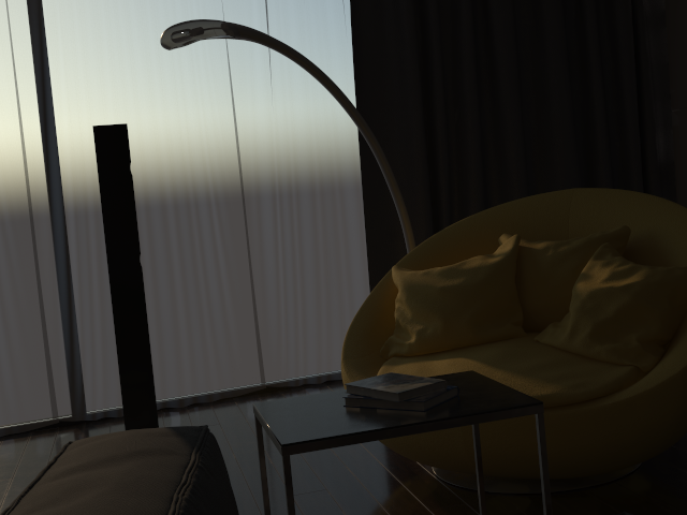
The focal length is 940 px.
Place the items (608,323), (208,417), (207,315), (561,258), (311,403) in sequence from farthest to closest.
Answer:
(207,315)
(208,417)
(561,258)
(608,323)
(311,403)

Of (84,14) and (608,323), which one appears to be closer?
(608,323)

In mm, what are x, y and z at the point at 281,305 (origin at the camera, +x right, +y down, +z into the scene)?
(-342, 265, 5306)

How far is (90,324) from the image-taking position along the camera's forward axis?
4992 mm

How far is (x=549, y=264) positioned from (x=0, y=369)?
2.89m

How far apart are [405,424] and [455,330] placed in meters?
1.53

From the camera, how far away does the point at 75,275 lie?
4.98 meters

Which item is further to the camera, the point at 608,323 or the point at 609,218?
the point at 609,218

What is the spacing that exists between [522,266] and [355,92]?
173cm

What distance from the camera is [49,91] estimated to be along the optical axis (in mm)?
4894

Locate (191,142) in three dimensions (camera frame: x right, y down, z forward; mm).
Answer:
(-821, -628, 5160)

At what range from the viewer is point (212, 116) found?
16.9 ft

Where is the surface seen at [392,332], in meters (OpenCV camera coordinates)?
(0.20, 0.31, 3.89)

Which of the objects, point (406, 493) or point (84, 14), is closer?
point (406, 493)

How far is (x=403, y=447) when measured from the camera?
132 inches

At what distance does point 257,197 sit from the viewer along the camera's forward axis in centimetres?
530

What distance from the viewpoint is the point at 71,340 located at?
4946 mm

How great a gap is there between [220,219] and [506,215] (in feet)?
5.91

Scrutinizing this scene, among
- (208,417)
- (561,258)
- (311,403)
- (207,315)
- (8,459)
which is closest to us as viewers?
(311,403)

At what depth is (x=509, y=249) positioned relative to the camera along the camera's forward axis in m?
3.71

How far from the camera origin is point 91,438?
5.85ft

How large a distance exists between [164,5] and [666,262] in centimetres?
299

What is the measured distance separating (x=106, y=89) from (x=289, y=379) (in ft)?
6.09
